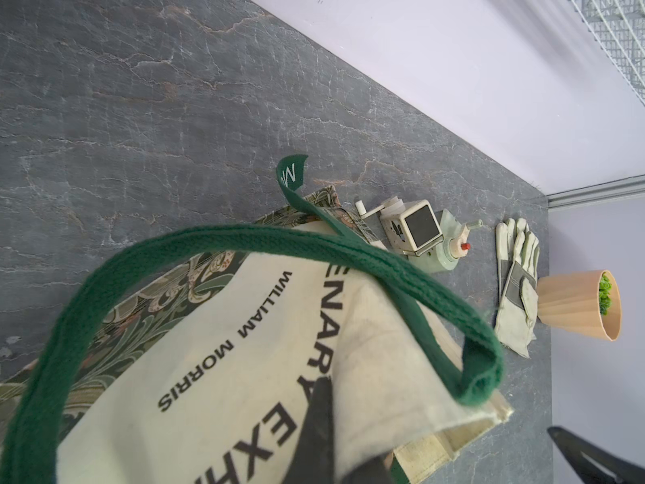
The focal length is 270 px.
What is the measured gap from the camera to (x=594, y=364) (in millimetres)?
610

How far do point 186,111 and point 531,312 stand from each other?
0.75m

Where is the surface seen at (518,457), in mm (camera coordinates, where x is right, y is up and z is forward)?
(400, -412, 550)

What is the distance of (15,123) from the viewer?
238 millimetres

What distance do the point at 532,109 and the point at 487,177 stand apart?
0.480 ft

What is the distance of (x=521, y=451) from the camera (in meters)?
0.56

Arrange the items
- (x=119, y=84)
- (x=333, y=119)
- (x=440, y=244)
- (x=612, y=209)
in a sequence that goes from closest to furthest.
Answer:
(x=119, y=84), (x=440, y=244), (x=333, y=119), (x=612, y=209)

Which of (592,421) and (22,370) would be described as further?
(592,421)

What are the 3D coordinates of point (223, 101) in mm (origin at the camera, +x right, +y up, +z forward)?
(-118, 157, 323)

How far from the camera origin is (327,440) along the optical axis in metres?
0.07

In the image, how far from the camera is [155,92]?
290 millimetres

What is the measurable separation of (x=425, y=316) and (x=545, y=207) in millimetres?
869

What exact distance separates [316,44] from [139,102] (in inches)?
9.90

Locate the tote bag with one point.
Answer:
[207, 419]

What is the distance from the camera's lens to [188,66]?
1.011 feet

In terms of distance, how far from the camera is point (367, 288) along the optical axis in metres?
0.10

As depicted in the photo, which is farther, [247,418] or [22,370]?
[22,370]

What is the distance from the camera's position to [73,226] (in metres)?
0.25
